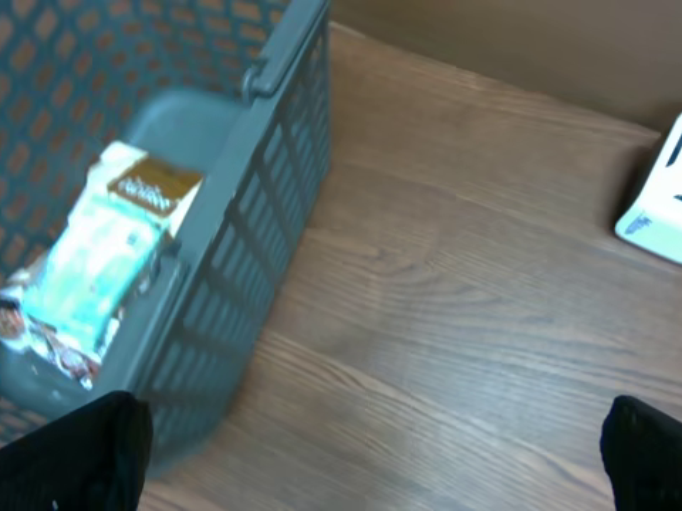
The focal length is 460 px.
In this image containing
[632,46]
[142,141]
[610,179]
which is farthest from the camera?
[142,141]

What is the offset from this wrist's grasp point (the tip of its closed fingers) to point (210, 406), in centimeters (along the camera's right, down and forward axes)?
(-10.5, 8.4, 26.9)

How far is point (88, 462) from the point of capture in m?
0.08

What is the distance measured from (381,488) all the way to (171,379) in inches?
9.67

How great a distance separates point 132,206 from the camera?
1.467 feet

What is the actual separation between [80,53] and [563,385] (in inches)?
21.66

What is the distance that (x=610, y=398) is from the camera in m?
0.42

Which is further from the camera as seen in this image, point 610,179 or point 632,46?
point 610,179

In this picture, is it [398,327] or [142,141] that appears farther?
[142,141]

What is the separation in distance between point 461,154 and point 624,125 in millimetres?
192

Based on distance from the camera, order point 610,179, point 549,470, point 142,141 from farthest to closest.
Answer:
point 142,141 → point 610,179 → point 549,470

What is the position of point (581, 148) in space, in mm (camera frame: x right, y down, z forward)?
(272, -121, 504)

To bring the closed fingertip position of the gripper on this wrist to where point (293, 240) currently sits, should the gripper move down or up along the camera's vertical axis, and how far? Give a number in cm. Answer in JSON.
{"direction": "up", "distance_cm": 4.8}

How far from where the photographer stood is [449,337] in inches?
17.73

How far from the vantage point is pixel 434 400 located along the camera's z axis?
1.418ft

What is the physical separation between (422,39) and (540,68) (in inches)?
5.70

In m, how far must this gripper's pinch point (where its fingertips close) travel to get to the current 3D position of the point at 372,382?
0.36

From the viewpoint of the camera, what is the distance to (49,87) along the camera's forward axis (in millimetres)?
423

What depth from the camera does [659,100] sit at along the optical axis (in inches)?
18.59

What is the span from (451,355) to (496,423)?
74mm

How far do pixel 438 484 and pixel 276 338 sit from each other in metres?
0.20

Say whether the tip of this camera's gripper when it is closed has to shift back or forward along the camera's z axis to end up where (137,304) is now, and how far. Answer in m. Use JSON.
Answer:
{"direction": "forward", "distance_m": 0.099}

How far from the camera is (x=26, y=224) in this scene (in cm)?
44.3

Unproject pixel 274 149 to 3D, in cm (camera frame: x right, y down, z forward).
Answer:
(-4.1, -6.6, 29.3)

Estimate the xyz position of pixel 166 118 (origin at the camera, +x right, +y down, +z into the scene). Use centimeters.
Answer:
(-19.5, -15.4, 52.9)

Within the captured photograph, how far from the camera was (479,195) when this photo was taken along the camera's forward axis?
0.50 metres

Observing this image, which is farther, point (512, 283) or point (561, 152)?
point (561, 152)
